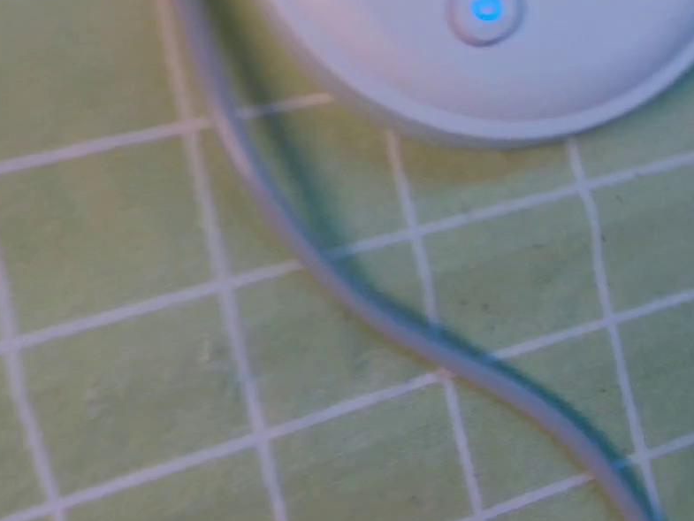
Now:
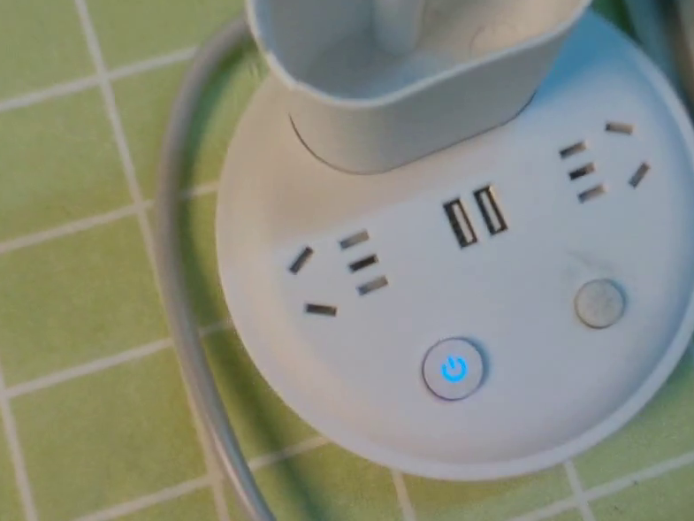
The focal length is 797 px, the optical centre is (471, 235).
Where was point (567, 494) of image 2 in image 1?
[569, 181]
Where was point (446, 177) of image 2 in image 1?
out of view
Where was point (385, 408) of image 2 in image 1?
[406, 43]
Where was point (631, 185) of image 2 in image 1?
out of view
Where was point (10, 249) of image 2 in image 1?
out of view
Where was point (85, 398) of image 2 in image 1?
[37, 17]
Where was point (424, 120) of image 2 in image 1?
out of view
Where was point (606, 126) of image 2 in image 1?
out of view
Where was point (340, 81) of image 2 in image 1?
out of view
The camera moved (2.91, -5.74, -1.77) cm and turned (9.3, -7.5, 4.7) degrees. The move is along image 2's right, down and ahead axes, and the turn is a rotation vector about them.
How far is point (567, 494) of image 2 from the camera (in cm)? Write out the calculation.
Match in image 1: (569, 181)
Lens distortion: small
With the camera's turn undone = (569, 181) rotated by (-9.3, 7.5, -4.7) degrees = (678, 299)
Disparity in y = 299 − 494 = -195 px
Pixels from centre = 299 − 235 = 64 px
Depth = (focal length × move down − pixels from centre × move ahead) ÷ disparity = (797 × (-5.74) − 64 × (-1.77)) ÷ (-195) = (-4574.78 − (-113.28)) ÷ (-195) = -4461.5 ÷ (-195) = 22.9 cm
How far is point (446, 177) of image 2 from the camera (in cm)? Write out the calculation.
Match in image 1: out of view, so can't triangulate
Depth by eye ≈ 21.3 cm
